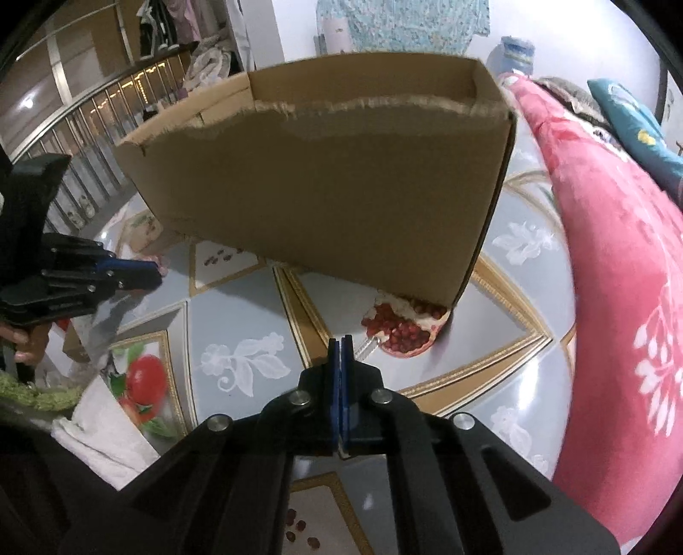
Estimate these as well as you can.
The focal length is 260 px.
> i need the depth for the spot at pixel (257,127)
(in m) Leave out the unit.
0.093
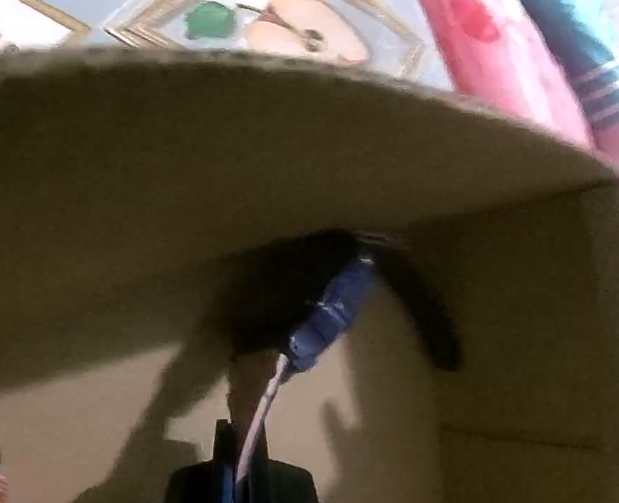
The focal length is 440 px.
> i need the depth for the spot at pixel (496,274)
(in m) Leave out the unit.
0.173
